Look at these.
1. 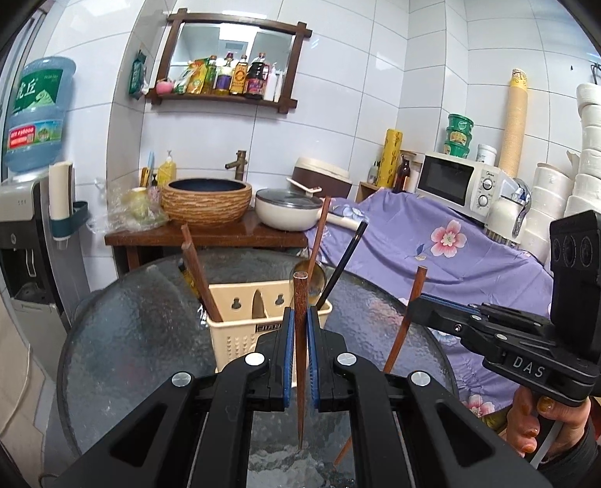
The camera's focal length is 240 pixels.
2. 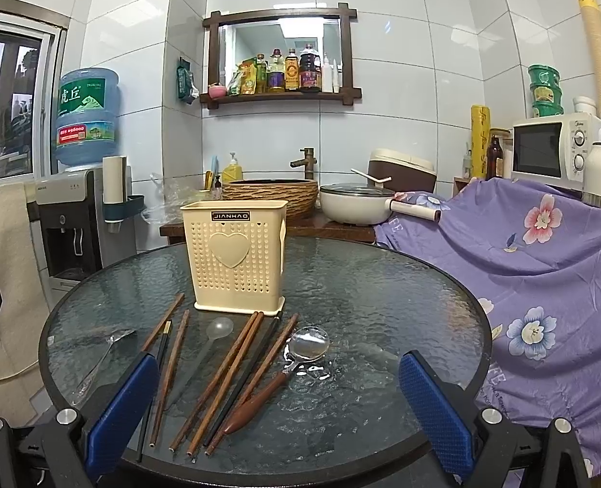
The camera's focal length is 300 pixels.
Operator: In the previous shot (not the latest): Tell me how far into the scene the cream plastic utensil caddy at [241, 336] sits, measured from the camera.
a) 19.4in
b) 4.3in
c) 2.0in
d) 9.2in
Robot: d
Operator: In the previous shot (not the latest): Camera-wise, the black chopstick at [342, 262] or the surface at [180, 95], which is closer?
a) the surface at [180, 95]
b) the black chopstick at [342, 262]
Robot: b
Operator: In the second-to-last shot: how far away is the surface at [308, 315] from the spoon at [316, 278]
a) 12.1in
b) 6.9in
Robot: b
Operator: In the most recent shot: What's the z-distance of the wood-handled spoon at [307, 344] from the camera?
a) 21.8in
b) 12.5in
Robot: b
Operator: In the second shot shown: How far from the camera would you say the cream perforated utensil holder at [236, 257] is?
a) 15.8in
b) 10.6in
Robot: a
